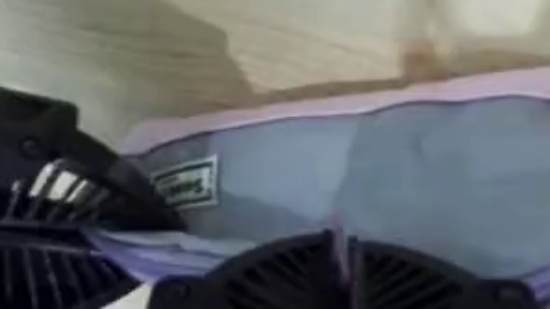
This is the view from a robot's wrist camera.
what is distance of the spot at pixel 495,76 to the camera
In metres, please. about 0.249 metres
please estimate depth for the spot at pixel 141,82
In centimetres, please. about 33.4 centimetres
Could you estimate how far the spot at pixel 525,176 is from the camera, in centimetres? about 21.6 centimetres
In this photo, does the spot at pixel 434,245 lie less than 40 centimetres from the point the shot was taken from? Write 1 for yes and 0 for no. 1
